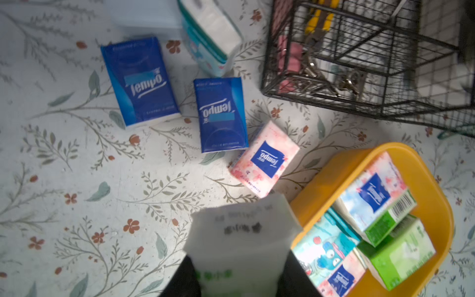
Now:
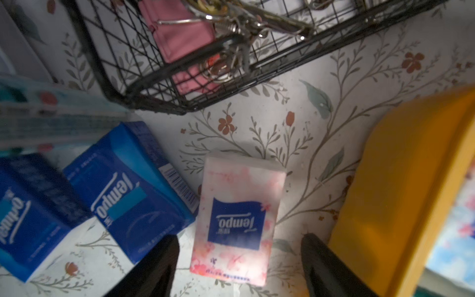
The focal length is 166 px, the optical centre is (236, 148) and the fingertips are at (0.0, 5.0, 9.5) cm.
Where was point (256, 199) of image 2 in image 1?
[283, 152]
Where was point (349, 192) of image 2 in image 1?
[316, 177]
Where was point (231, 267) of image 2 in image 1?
[255, 180]
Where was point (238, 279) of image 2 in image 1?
[254, 188]
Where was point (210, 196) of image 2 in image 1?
[263, 138]
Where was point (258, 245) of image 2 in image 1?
[272, 175]
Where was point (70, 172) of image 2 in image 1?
[201, 82]
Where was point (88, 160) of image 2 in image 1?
[215, 83]
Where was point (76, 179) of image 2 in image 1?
[202, 88]
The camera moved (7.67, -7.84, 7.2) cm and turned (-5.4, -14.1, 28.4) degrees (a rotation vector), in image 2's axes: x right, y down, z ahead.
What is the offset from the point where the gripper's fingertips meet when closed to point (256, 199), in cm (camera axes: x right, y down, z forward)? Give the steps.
Same point in image 1: (283, 152)
Lens distortion: small
Corrected for the turn = (283, 152) rotated by (5.4, 14.1, -28.4) degrees = (322, 100)
Parallax in y = 100 - 199 = -99 px
Pixels from centre = 100 - 148 = -48 px
Depth = (focal length * move down - pixels from centre * move ahead) / parallax = (166 * (-7.84) - (-48) * 7.2) / (-99) = (-1301.44 - (-345.6)) / (-99) = -955.84 / (-99) = 9.7 cm
Right of the camera ~ 1.1 cm
Down from the camera ~ 2.8 cm
From the fingertips = (right, down, depth) - fingertips = (1.1, 2.8, 9.7) - (0.0, 5.0, 9.5) = (1.1, -2.2, 0.2) cm
Between the fingers? no
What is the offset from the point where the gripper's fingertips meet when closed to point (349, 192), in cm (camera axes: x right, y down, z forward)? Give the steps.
Same point in image 1: (316, 177)
Lens distortion: small
Corrected for the turn = (316, 177) rotated by (5.4, 14.1, -28.4) degrees = (374, 106)
Parallax in y = 106 - 192 = -86 px
Pixels from centre = 106 - 148 = -42 px
Depth = (focal length * move down - pixels from centre * move ahead) / parallax = (166 * (-7.84) - (-42) * 7.2) / (-86) = (-1301.44 - (-302.4)) / (-86) = -999.04 / (-86) = 11.6 cm
Right of the camera ~ 7.9 cm
Down from the camera ~ 2.9 cm
From the fingertips = (right, down, depth) - fingertips = (7.9, 2.9, 11.6) - (0.0, 5.0, 9.5) = (7.9, -2.1, 2.1) cm
Between the fingers? no
